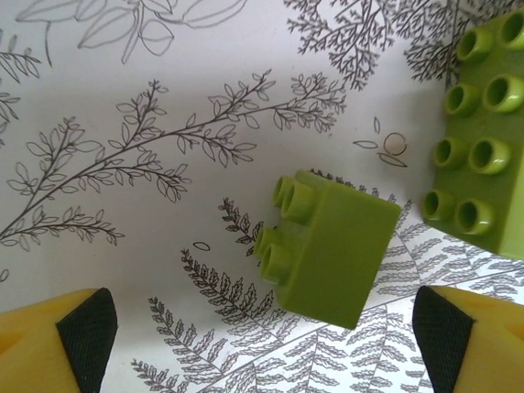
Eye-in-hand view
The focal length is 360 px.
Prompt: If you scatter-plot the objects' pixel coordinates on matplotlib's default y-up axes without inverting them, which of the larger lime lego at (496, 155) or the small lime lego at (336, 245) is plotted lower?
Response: The larger lime lego

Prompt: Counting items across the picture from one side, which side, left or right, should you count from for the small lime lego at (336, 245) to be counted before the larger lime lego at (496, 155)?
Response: Left

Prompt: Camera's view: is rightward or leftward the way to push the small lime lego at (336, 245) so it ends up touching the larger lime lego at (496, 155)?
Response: Rightward

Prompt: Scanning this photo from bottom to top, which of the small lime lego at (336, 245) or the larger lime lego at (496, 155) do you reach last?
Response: The larger lime lego

